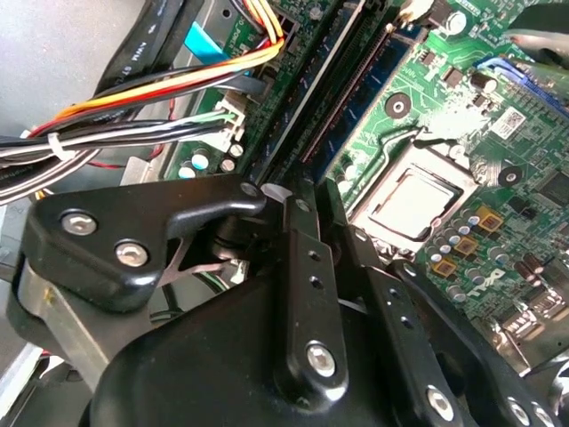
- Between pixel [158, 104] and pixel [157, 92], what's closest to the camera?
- pixel [157, 92]
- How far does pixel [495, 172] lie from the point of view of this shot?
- 179 millimeters
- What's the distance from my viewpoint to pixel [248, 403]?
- 60 millimeters
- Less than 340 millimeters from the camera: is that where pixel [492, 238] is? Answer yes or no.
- yes
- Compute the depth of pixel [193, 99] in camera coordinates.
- 163 millimeters
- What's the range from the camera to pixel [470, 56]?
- 149 millimeters
